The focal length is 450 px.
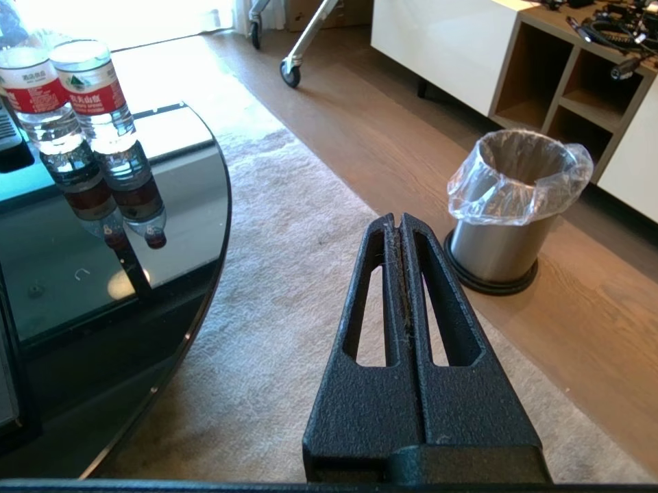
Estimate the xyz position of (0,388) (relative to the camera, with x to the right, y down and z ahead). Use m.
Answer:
(-0.270, 0.118, 0.384)

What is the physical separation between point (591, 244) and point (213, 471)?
3.389ft

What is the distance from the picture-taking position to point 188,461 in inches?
30.71

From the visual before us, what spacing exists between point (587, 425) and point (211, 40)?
2020 mm

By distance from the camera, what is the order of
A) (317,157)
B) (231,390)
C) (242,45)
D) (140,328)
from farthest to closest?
1. (242,45)
2. (317,157)
3. (231,390)
4. (140,328)

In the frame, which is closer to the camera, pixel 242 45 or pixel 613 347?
pixel 613 347

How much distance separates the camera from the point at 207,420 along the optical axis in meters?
0.829

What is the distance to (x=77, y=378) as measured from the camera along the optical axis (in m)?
0.395

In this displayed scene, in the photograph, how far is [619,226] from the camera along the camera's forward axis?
1.173 m

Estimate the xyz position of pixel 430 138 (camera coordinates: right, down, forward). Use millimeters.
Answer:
(340, -359, 1485)

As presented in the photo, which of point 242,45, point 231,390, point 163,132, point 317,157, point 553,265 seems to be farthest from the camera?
point 242,45

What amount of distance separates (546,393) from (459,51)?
1024 mm

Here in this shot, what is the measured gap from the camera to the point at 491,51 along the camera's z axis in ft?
4.102

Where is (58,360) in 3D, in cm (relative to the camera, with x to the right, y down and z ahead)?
(-23.7, 10.1, 40.7)

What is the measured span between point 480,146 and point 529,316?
1.301ft

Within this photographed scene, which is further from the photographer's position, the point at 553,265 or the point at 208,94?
the point at 208,94

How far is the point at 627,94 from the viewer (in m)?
1.091

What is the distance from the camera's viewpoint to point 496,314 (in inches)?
38.46

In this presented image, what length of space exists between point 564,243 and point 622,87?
434 millimetres

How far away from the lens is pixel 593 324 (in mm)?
955

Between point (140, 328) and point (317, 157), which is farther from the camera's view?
point (317, 157)

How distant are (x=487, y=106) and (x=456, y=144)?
0.533ft

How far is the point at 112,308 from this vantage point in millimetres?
448
